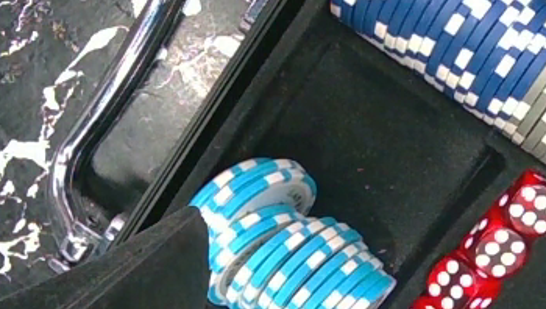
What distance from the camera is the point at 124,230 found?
0.711 feet

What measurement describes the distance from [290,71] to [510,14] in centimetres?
6.8

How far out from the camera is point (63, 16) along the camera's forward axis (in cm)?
24.0

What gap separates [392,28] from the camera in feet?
0.600

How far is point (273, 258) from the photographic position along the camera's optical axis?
206 millimetres

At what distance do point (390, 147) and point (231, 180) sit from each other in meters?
0.057

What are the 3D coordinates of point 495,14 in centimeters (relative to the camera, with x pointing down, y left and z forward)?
(-3.8, -6.0, 17.5)

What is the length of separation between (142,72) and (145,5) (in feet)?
0.073

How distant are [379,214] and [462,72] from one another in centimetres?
6.8

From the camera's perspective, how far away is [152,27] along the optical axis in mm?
228

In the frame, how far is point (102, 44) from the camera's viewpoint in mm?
240

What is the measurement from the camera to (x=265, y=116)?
0.712 ft

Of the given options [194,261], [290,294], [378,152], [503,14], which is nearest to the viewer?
[194,261]

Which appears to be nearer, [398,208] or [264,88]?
[264,88]

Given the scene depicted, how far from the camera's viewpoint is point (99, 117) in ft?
0.786

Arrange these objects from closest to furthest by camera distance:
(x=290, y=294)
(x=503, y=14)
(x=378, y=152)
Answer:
(x=503, y=14), (x=290, y=294), (x=378, y=152)

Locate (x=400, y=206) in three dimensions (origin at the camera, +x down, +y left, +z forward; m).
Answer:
(0.018, -0.044, 0.231)

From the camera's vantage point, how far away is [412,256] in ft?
0.763

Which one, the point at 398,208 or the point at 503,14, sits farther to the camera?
the point at 398,208

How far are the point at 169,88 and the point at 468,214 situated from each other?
0.361ft

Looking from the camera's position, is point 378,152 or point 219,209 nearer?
point 219,209

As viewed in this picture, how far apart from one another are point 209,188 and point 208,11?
0.063 m

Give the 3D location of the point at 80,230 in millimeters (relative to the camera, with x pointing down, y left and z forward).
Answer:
(23, 58, 224)
